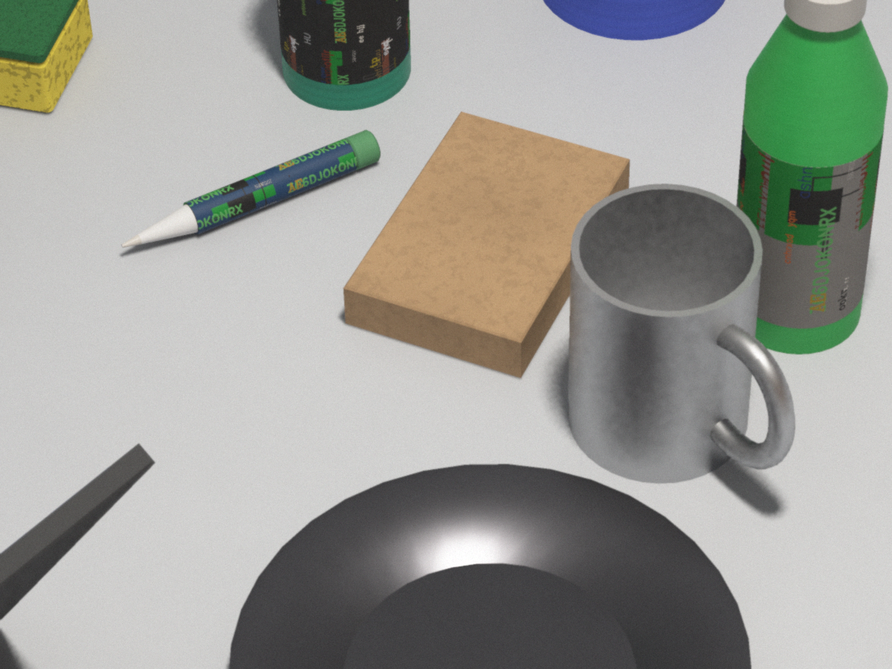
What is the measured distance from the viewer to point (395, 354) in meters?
1.12

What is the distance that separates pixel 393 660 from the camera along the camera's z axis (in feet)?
3.31

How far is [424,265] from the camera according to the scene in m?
1.12

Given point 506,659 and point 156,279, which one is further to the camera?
point 156,279

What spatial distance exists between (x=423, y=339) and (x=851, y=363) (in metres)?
0.17

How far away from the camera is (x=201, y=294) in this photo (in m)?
1.15

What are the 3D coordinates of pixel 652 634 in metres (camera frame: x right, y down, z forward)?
(0.075, 0.109, 1.011)

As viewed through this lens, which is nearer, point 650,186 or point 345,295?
point 650,186

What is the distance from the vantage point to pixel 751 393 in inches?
43.41

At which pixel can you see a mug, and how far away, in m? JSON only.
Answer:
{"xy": [670, 363], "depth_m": 1.023}

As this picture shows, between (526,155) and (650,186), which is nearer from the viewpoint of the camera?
(650,186)

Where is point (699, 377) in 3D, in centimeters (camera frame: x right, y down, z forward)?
(9.4, 1.6, 103.1)

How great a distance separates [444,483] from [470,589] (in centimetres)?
4.6

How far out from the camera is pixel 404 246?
3.718ft

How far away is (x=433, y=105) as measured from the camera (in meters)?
1.23

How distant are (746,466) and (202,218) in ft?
0.86

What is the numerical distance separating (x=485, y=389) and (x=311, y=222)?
122mm

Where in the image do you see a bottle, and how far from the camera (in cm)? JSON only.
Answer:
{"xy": [812, 172], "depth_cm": 104.6}

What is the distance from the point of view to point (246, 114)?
4.017 feet
